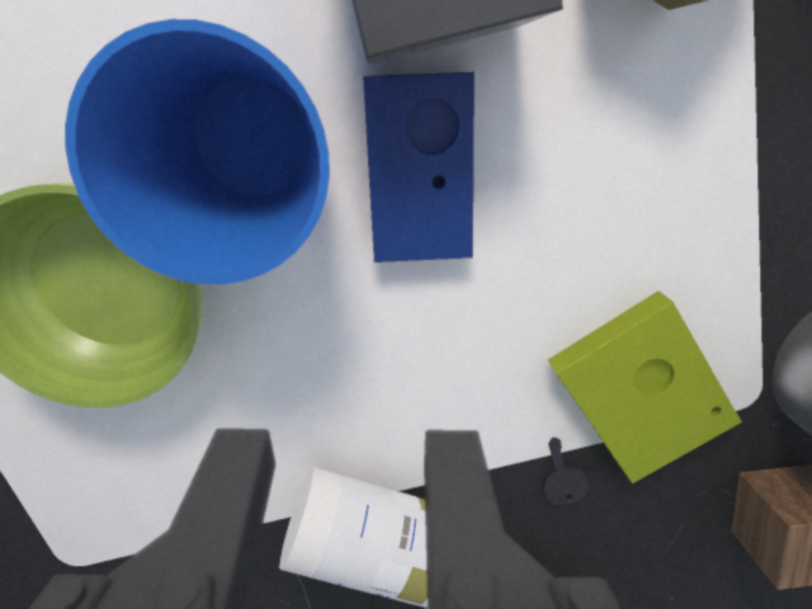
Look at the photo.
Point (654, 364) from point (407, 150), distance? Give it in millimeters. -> 162 mm
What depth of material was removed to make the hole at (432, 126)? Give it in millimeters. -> 5 mm
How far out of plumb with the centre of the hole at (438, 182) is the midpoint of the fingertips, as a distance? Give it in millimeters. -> 38 mm
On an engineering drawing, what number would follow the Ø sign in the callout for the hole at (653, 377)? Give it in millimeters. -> 21 mm
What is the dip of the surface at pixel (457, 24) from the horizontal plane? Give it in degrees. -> 1°
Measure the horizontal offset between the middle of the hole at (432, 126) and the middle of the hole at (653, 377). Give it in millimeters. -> 164 mm
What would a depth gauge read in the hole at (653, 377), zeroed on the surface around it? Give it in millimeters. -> 4 mm
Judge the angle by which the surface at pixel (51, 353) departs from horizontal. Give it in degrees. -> 56°
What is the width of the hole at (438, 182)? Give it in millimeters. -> 6 mm
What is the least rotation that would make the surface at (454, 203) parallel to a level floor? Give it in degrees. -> 0°
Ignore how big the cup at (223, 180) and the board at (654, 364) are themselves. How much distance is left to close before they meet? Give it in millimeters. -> 147 mm
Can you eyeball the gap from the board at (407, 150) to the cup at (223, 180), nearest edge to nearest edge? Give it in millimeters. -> 19 mm
